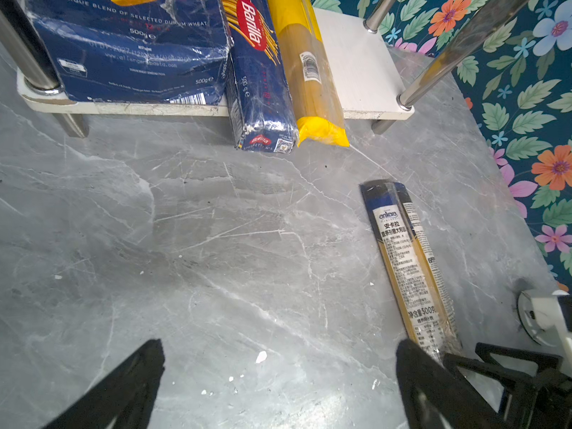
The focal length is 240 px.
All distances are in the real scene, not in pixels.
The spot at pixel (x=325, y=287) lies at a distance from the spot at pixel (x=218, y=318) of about 0.14 m.
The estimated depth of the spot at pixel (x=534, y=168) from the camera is 0.57 m.
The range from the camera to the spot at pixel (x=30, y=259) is 0.22 m.
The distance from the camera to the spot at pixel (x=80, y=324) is 0.22 m.
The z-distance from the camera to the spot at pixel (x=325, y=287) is 0.32 m.
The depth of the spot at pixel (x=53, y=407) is 0.19 m.
